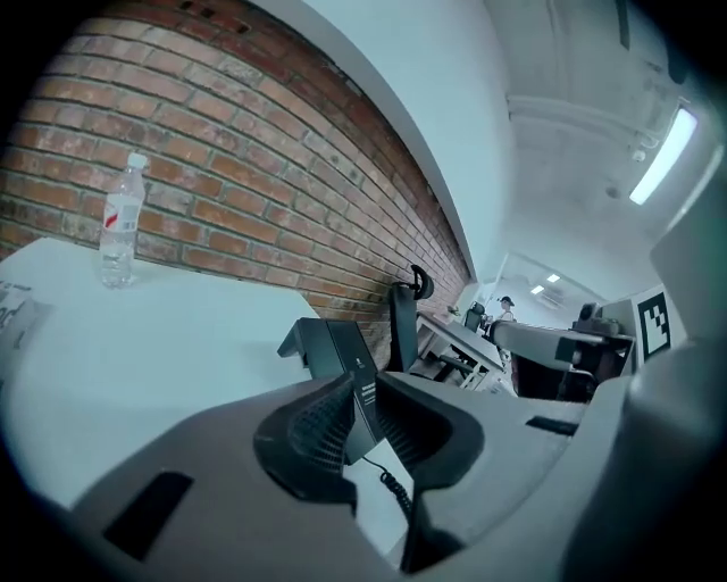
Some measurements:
Find the depth of the telephone at <332, 347>. (in cm)
Answer:
23.4 cm
I'd like the distance from the camera to point <217, 331>. (in cm)
Answer:
24.2 cm
How much distance separates the camera from point <499, 260>? (in cm)
Answer:
223.0 cm
Give me the depth of point <432, 323>. (in cm)
Answer:
141.4 cm
Give the depth of point <284, 231> relative to the camera. (in cm)
Answer:
46.7 cm
depth of point <275, 216>
(in cm)
Answer:
43.0 cm
